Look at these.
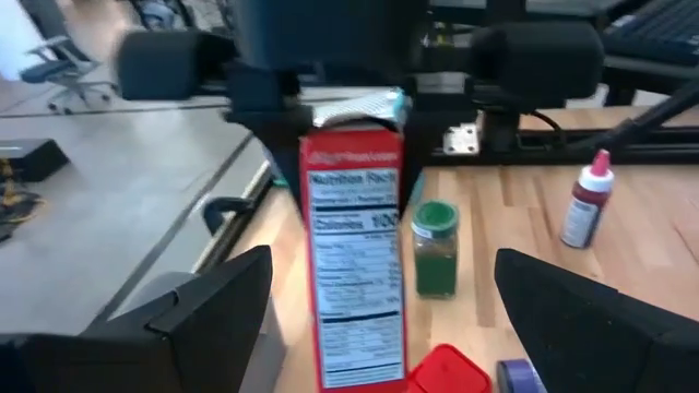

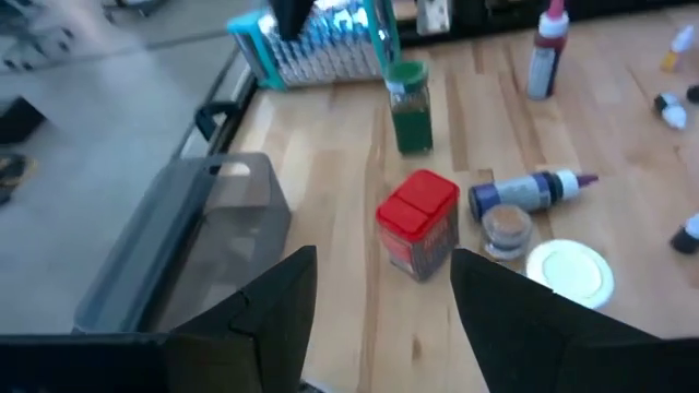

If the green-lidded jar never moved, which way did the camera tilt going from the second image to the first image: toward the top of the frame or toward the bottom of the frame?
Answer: toward the top of the frame
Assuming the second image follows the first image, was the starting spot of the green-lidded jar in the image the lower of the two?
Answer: yes
